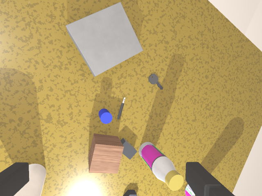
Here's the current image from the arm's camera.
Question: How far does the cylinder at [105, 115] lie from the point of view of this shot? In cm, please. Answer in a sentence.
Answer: Looking through the camera, the cylinder at [105, 115] is about 27.8 centimetres away.

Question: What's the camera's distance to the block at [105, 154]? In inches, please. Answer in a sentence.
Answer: Along the camera's viewing axis, the block at [105, 154] is 10.7 inches out.

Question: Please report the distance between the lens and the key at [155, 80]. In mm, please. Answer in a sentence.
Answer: In this image, the depth of the key at [155, 80] is roughly 346 millimetres.

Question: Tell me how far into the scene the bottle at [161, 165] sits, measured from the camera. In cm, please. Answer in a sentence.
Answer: The distance from the camera to the bottle at [161, 165] is 26.9 centimetres.

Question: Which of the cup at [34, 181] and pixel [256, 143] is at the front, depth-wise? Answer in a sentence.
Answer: Comparing how far the cup at [34, 181] and pixel [256, 143] are from the camera, the nearer is the cup at [34, 181].

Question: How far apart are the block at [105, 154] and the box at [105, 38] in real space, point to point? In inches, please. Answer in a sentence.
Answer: The straight-line distance between the block at [105, 154] and the box at [105, 38] is 8.6 inches.

